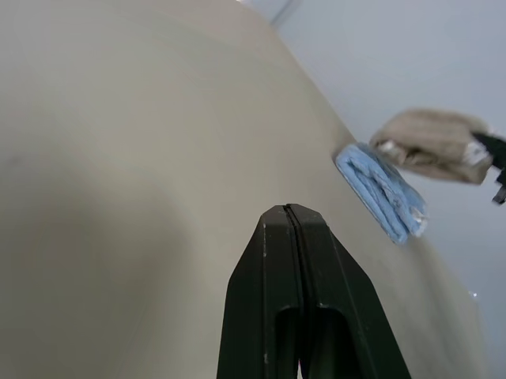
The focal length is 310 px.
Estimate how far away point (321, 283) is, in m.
0.062
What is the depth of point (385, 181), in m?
0.495
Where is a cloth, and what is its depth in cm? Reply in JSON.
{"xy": [398, 207], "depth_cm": 49.9}
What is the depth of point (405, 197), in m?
0.500
